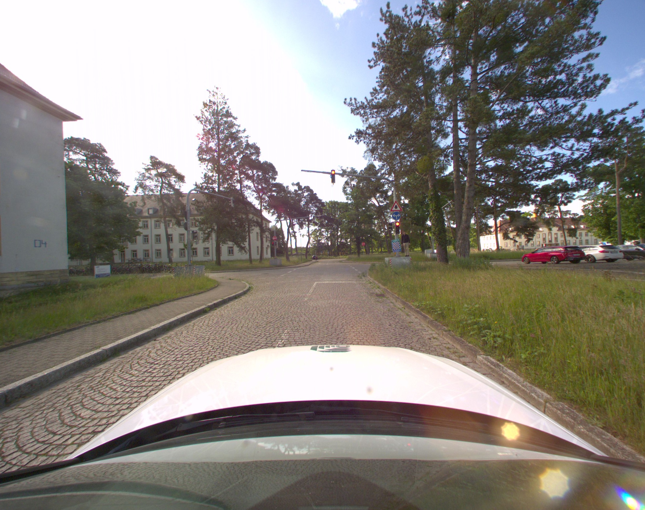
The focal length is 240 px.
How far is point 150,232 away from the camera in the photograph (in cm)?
5769

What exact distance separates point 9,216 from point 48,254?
2893 millimetres

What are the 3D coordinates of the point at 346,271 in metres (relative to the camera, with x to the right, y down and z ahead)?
(1.55, 1.48, 19.77)

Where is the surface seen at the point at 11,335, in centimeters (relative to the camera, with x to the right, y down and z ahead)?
(-596, 153, 456)

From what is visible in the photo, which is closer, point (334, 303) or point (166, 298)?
point (334, 303)

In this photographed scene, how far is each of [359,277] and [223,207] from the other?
2131 cm

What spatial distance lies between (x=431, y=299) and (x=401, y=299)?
1725 mm

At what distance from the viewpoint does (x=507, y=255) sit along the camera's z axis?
103 feet

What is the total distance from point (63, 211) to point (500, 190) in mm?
31904

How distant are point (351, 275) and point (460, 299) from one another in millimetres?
11989

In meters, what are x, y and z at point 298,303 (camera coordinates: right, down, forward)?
(-0.87, 1.51, 7.35)

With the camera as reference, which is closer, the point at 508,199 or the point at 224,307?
the point at 224,307

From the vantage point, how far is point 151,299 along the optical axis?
7884mm

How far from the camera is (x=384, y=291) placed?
391 inches

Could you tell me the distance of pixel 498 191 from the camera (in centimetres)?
1818

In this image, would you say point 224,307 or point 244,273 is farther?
point 244,273

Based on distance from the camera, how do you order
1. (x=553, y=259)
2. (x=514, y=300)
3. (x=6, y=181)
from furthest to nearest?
1. (x=553, y=259)
2. (x=6, y=181)
3. (x=514, y=300)

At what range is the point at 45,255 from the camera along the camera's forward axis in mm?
15907

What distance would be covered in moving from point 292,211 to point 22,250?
28.1 metres

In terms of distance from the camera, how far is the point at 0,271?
1371cm

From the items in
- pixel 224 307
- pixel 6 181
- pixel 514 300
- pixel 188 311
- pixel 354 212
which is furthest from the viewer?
pixel 354 212

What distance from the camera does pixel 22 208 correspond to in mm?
14762

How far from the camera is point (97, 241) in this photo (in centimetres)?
2962
